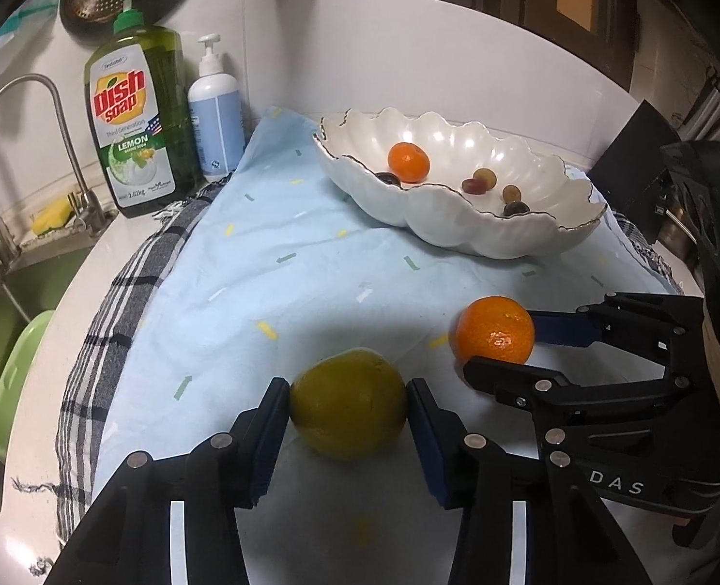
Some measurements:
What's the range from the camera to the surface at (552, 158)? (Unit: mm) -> ~281 millimetres
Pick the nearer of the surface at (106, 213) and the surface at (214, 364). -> The surface at (214, 364)
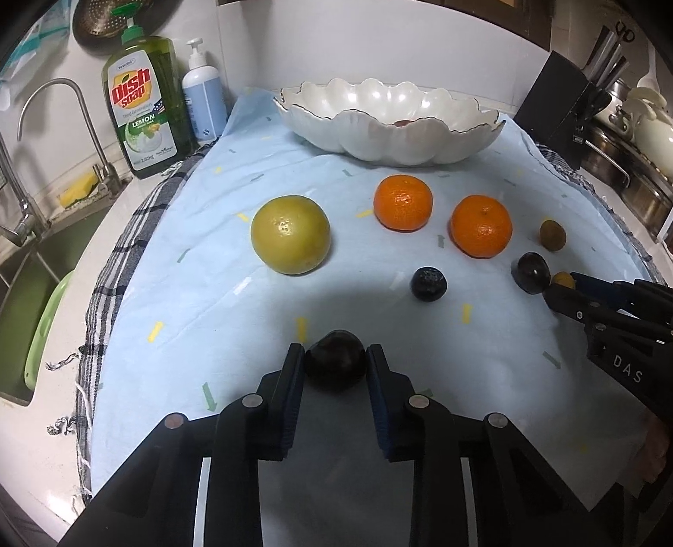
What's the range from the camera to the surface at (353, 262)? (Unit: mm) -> ~172 millimetres
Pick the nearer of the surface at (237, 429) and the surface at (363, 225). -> The surface at (237, 429)
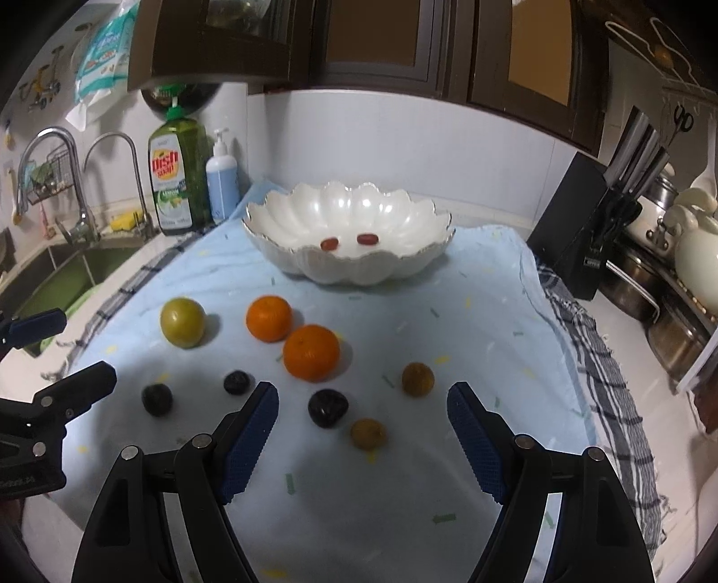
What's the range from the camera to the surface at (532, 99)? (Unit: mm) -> ~369 millimetres
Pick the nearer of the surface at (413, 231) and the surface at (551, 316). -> The surface at (551, 316)
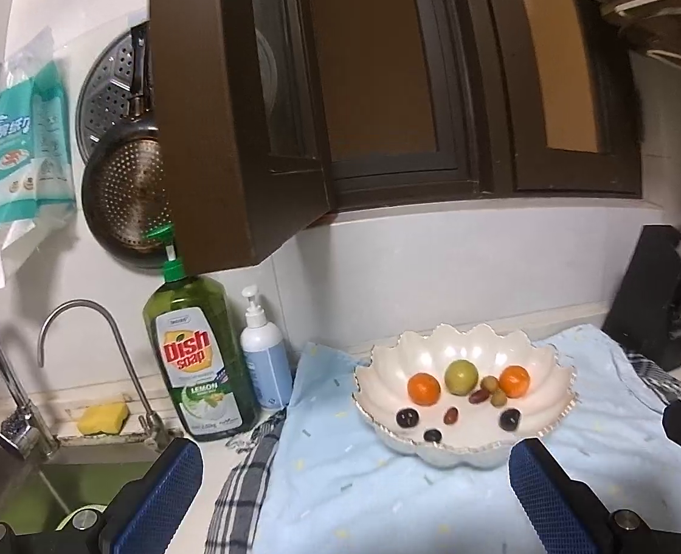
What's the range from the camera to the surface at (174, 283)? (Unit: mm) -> ~438 millimetres
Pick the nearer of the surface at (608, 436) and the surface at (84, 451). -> The surface at (608, 436)
